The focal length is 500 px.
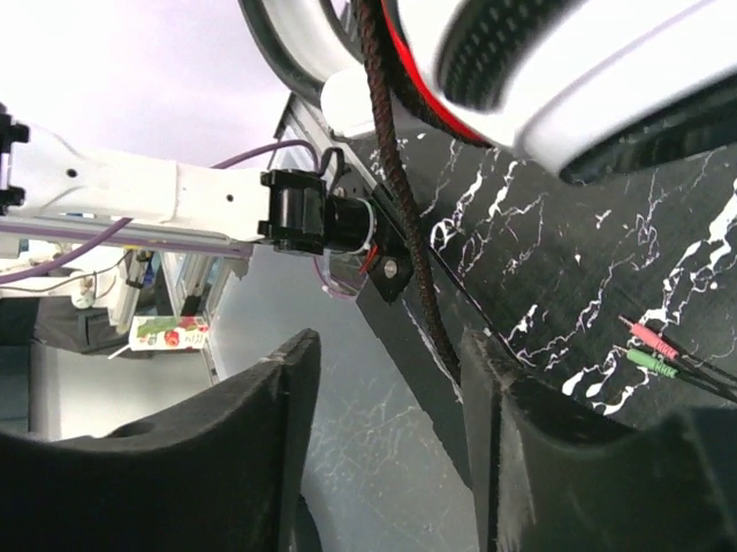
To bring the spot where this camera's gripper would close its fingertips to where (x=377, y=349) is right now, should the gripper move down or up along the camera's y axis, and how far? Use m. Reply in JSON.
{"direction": "down", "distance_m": 0.065}

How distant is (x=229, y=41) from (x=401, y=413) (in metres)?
0.540

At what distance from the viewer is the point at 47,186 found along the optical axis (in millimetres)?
395

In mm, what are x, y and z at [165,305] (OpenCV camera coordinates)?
(-481, 70, 1236)

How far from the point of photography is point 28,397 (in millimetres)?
2242

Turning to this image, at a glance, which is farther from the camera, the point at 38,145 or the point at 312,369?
the point at 38,145

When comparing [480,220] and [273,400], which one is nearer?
[273,400]

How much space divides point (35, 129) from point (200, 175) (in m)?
0.120

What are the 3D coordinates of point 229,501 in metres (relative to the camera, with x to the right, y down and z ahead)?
(-0.020, 0.033, 0.075)

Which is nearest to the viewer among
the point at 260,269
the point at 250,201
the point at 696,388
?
the point at 696,388

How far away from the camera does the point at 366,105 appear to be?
0.406 feet

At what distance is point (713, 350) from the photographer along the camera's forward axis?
11.41 inches

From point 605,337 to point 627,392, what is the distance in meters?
0.041

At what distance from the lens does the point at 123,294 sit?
4.514ft

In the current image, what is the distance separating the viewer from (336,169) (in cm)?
65.3

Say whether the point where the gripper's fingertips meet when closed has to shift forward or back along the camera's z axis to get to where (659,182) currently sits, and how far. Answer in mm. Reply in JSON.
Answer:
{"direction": "forward", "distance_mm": 175}

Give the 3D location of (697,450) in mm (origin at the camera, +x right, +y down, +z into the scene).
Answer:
(23, 12, 33)

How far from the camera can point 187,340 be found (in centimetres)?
102.4

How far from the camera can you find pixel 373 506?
557 millimetres

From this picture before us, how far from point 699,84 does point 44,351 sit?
288.9 cm

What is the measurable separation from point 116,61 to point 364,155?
1.110 feet

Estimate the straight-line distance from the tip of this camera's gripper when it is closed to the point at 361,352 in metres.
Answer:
0.455

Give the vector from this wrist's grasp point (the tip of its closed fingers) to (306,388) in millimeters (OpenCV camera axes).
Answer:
(-22, 10, -19)

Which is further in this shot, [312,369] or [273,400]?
[312,369]

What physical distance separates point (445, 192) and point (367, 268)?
139 millimetres

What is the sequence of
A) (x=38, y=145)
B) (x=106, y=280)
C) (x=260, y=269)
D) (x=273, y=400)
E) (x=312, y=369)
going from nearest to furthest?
(x=273, y=400), (x=312, y=369), (x=38, y=145), (x=260, y=269), (x=106, y=280)

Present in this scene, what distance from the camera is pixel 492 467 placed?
9.4 centimetres
